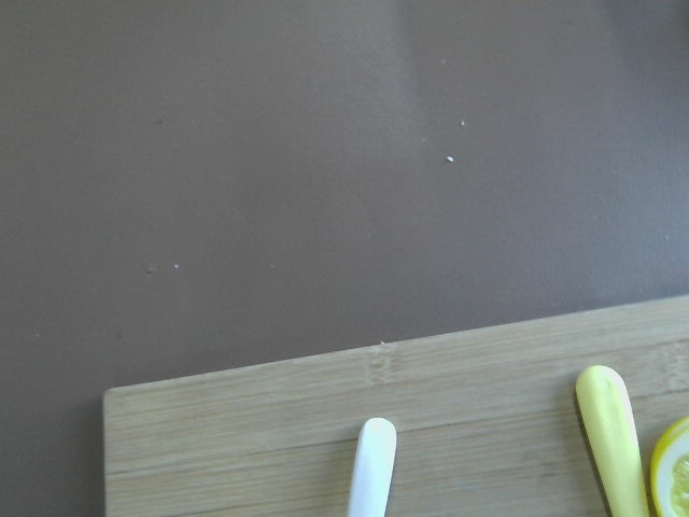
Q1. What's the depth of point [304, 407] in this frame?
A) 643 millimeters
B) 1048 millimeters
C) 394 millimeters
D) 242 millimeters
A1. D

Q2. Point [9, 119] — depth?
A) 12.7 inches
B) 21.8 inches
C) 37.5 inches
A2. A

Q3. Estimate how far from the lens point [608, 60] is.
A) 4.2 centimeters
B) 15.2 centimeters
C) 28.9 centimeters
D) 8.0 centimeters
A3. C

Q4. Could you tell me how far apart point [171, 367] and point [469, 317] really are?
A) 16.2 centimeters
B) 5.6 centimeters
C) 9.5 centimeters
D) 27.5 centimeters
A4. A

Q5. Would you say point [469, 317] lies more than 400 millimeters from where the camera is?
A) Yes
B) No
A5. B

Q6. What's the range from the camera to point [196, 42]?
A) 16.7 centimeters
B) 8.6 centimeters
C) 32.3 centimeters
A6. C

